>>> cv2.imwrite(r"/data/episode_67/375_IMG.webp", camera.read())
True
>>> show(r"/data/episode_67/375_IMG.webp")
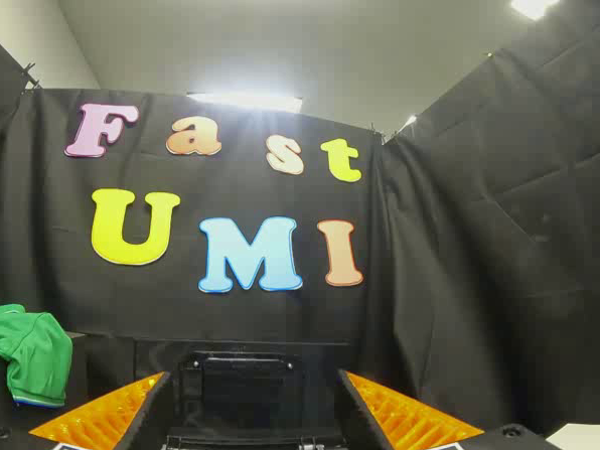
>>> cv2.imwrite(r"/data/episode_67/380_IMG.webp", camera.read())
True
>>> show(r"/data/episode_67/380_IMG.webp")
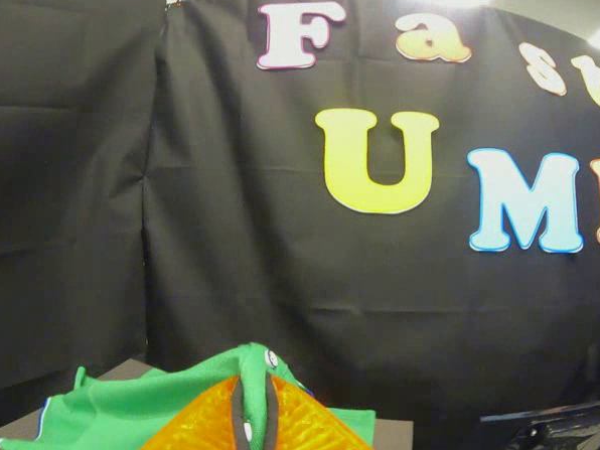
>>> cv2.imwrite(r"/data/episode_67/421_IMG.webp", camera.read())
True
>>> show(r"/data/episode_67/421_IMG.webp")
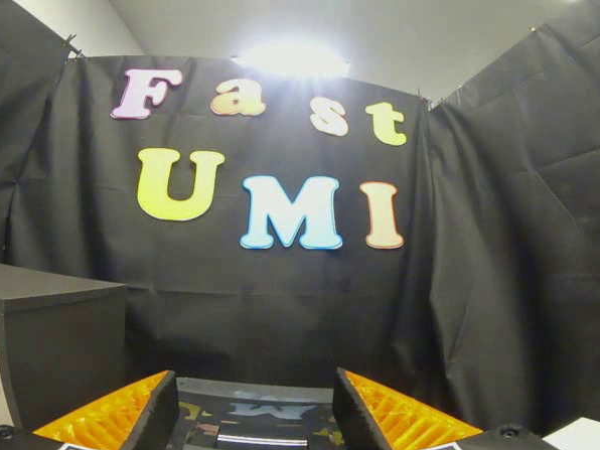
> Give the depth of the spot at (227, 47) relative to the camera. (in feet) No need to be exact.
The estimated depth of the spot at (227, 47) from the camera is 8 ft.
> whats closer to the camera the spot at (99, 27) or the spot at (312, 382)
From the camera's viewpoint, the closer of the spot at (99, 27) and the spot at (312, 382) is the spot at (312, 382).
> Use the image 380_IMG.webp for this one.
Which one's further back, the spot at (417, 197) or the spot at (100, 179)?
Checking the spot at (417, 197) against the spot at (100, 179), the farther from the camera turns out to be the spot at (417, 197).
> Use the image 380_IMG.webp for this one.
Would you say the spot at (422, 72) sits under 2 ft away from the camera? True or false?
False.
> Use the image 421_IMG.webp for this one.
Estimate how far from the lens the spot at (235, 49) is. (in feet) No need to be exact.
The camera's distance to the spot at (235, 49) comes out to 8 ft.
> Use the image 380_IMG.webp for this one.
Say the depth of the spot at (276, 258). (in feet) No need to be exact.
Judging by eye, the spot at (276, 258) is 3 ft from the camera.
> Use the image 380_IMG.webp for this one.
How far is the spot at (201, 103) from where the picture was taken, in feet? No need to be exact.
The spot at (201, 103) lies at roughly 3 ft from the camera.
